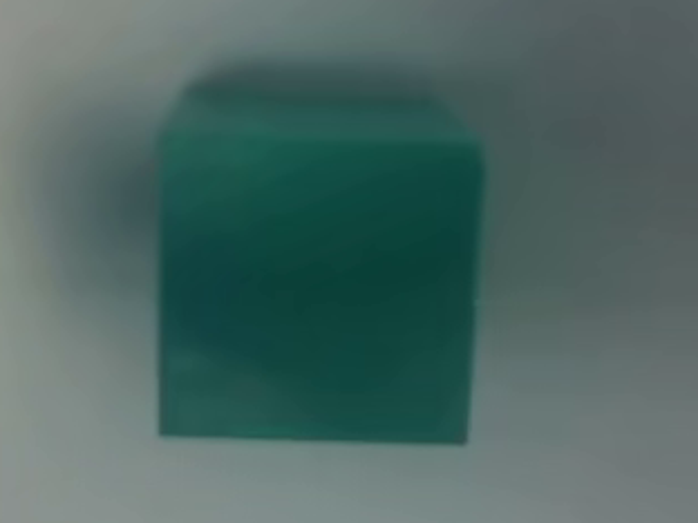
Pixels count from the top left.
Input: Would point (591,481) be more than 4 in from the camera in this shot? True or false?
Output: True
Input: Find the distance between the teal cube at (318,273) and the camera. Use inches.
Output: Roughly 6.9 in
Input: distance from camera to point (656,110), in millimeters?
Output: Roughly 211 mm
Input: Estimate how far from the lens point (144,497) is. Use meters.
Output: Roughly 0.223 m
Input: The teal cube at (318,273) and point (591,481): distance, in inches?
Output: Roughly 3.0 in
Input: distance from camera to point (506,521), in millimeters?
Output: Roughly 226 mm
